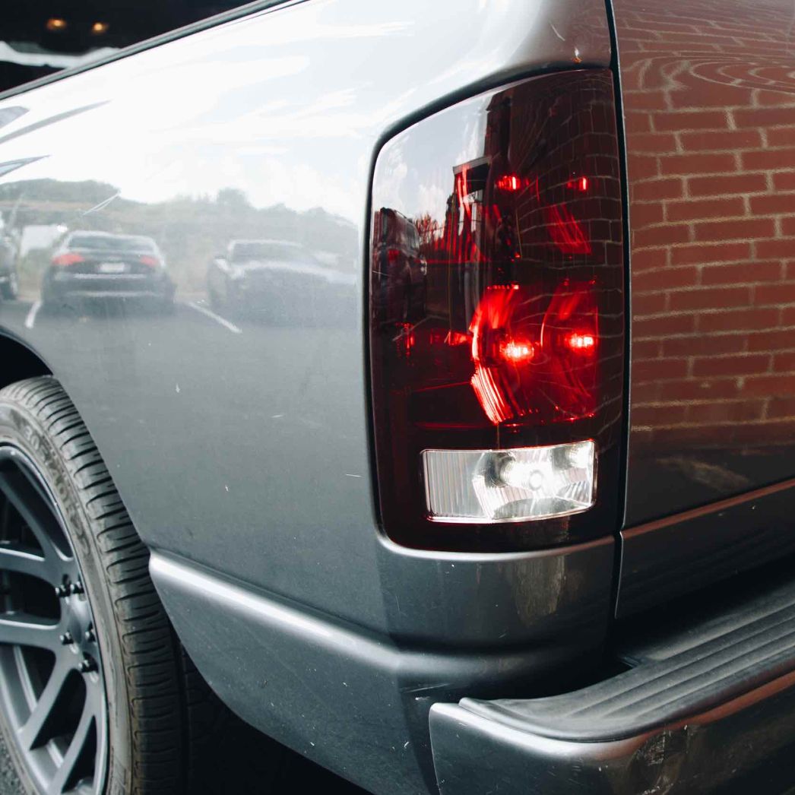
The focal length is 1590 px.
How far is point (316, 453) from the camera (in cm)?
177.8
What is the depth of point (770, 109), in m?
1.864
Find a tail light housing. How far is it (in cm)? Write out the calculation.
Location: (502, 321)
Edges: (487, 549), (515, 84)
Size in pixels = √((515 - 487)² + (549 - 84)²) = 466 px
True size ≈ 49.5 cm
Distance from the camera = focal length × true size / size in pixels = 1590 × 49.5 / 466 = 168.9 cm
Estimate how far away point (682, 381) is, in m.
1.802
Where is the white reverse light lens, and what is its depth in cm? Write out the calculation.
Location: (510, 482)
Edges: (426, 488), (594, 477)
Size in pixels = √((594 - 426)² + (488 - 477)²) = 168 px
True size ≈ 18.1 cm
Distance from the camera = focal length × true size / size in pixels = 1590 × 18.1 / 168 = 171.3 cm
